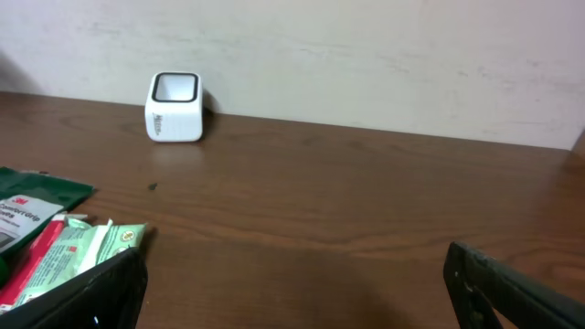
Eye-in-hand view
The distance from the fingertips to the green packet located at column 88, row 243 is 0.257m.
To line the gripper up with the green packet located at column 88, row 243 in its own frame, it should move 0.186m left and 0.108m down.
